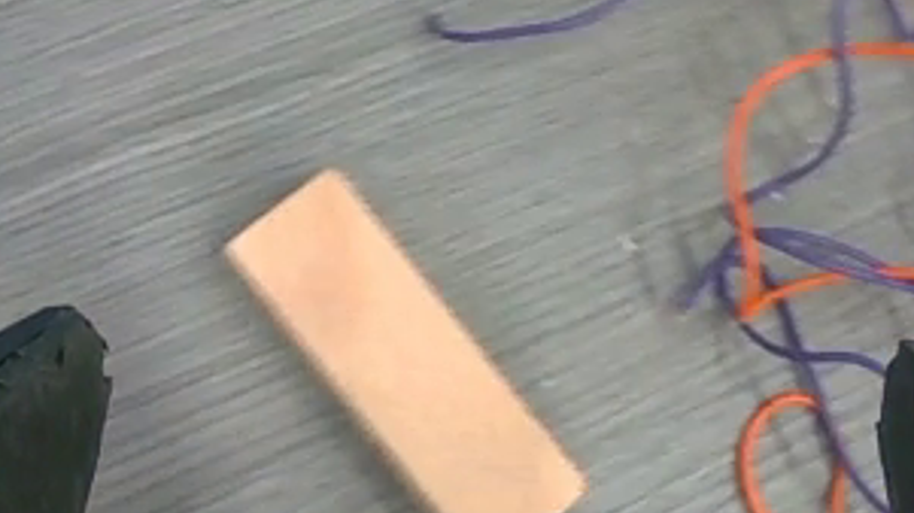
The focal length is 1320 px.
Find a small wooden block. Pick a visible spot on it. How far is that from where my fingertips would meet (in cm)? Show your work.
Where the fingertips would meet: at (487, 365), depth ≈ 14.9 cm
Small wooden block: at (341, 289), depth ≈ 23.3 cm
Forward = object depth - fingertip depth = 23.3 - 14.9 = 8.4 cm
Right of the fingertips ≈ -2.8 cm
Down from the fingertips ≈ -0.3 cm
Distance = √(forward² + right² + down²) = √(8.4² + (-2.8)² + (-0.3)²) = 8.9 cm
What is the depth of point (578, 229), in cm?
26.1
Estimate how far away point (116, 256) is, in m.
0.237
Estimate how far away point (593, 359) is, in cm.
25.7
